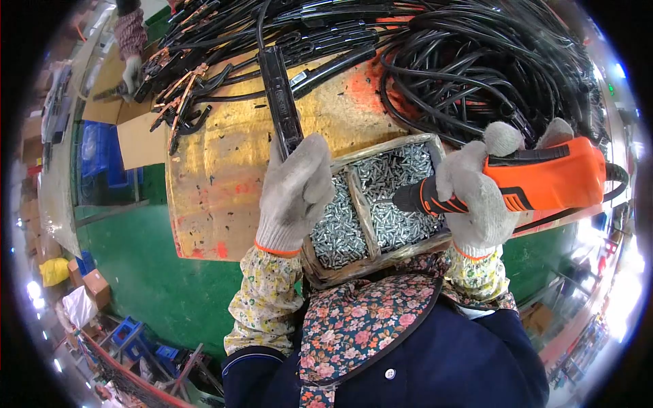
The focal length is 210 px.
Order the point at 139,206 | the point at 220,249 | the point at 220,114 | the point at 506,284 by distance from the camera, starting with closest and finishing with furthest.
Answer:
the point at 506,284, the point at 220,114, the point at 220,249, the point at 139,206

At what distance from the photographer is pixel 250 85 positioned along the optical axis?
11.45 inches

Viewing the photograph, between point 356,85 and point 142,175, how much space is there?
1.564 m

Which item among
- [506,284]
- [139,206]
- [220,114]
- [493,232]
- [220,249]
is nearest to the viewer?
[493,232]

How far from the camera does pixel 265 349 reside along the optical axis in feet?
0.738

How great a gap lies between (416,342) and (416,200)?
0.144 metres

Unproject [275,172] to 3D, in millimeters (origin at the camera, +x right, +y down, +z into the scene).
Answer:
(-62, -37, 219)

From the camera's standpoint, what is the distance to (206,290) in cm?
115.8

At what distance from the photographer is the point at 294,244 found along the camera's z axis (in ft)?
0.827

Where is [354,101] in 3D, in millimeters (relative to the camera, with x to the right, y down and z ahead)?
(35, -168, 304)

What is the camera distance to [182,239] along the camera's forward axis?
334 millimetres

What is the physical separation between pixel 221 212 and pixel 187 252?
12.5 cm

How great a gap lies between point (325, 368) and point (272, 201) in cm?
17.6

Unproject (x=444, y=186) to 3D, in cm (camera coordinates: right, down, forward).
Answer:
(9.0, -1.7, 15.2)

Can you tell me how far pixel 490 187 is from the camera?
11.0 centimetres

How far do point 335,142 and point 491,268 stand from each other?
0.943ft

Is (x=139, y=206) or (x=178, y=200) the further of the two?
(x=139, y=206)

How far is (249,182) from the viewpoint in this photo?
0.325 meters

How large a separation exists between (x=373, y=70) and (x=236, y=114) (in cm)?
24.0

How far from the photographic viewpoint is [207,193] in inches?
12.71

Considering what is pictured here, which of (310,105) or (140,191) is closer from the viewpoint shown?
(310,105)

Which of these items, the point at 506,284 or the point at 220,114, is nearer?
the point at 506,284

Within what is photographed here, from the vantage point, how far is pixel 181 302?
1.118 m
